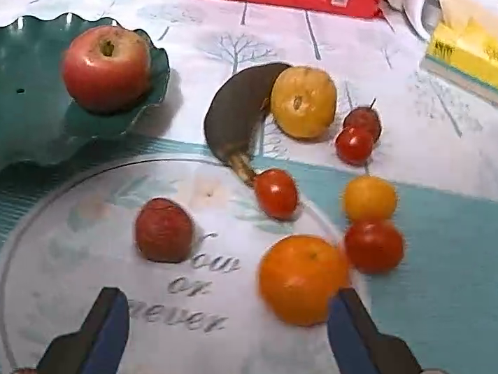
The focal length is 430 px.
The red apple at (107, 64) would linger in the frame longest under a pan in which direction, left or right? left
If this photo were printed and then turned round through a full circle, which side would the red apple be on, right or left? left
